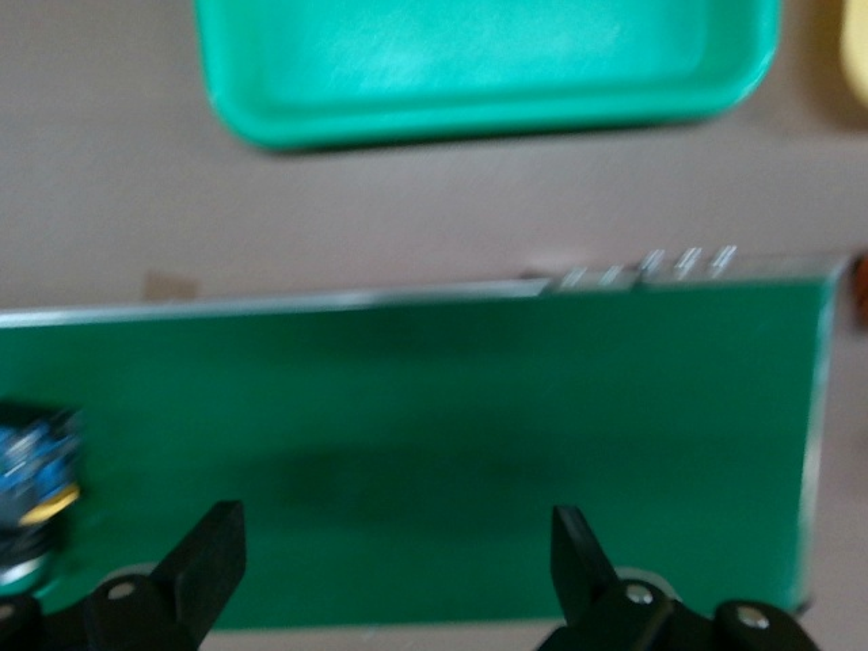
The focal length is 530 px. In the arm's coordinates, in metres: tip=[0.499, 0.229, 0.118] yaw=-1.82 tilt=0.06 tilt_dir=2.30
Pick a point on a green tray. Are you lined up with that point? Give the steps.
Green tray: at (303, 73)
Going straight down, the gripper lands at: (414, 450)
Error right in the image: about -0.056 m
Error up in the image: about 0.167 m
Image right, in the arm's axes = (cos(yaw), sin(yaw)) = (cos(-1.82), sin(-1.82)) = (-0.247, -0.969)
Image up, in the arm's axes = (-sin(yaw), cos(yaw)) = (0.969, -0.247)
Move = error right * image right + error up * image up = -0.056 * (-0.247, -0.969) + 0.167 * (0.969, -0.247) = (0.176, 0.013) m
Target = tip + move = (0.499, 0.229) + (0.176, 0.013) = (0.675, 0.242) m
Distance to move = sqrt(0.176^2 + 0.013^2) = 0.176 m
Lined up (within 0.02 m)? 0.176 >= 0.02, so no
